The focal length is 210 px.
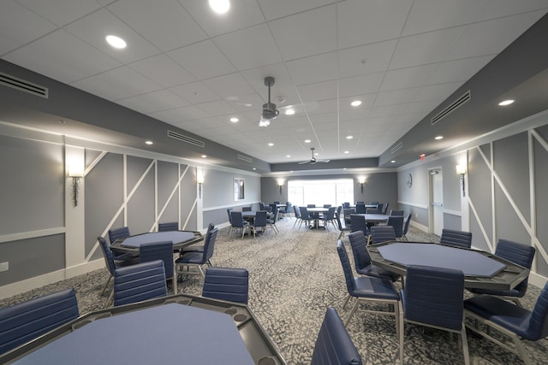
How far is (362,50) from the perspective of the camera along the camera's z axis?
7.48ft

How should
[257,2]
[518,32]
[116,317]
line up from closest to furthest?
[116,317] → [257,2] → [518,32]

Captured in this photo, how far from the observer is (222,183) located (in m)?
9.07

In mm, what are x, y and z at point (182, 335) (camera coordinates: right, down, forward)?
(-504, 847, 1156)

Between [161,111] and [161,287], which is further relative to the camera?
[161,111]

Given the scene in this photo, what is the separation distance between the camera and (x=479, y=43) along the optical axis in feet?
7.06

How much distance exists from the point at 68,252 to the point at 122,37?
4.04 m

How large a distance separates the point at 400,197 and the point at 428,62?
931 cm

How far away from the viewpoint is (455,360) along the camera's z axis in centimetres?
189

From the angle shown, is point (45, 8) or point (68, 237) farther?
point (68, 237)

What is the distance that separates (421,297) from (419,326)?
97cm

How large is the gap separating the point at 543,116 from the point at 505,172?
3.75 feet

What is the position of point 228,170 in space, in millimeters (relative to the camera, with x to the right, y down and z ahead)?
(-2065, -540, 9438)

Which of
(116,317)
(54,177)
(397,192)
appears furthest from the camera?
(397,192)

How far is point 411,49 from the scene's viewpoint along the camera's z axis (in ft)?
7.43

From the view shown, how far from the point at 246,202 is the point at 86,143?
7.51 m

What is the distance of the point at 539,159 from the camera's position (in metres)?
3.20

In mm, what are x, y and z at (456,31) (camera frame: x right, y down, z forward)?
(1742, -1445, 1995)

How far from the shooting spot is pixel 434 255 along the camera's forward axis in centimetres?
249

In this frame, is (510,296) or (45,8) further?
(510,296)

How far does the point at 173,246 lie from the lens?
123 inches

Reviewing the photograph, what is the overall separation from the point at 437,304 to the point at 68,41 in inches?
164

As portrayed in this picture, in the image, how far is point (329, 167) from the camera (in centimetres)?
1059
